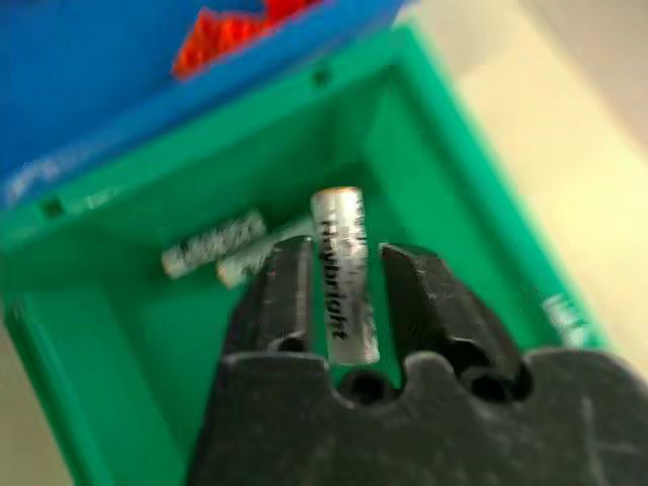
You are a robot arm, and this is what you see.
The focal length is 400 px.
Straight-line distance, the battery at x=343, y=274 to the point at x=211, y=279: 89 mm.
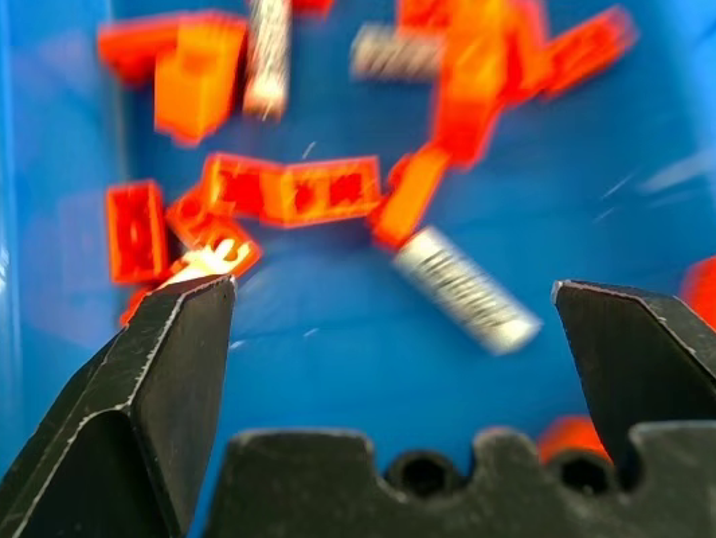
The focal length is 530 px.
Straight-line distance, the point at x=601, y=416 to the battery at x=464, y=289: 76 mm.
